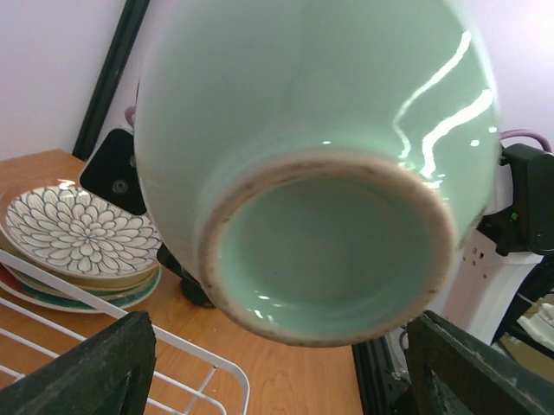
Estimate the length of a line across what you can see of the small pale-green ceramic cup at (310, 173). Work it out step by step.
Physical size ≈ 8.8 cm
Opposite edges: (138, 173), (493, 173)
Size in pixels = 493 - 138 = 355 px
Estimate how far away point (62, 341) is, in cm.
36.1
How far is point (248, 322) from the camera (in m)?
0.07
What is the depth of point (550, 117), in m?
0.64
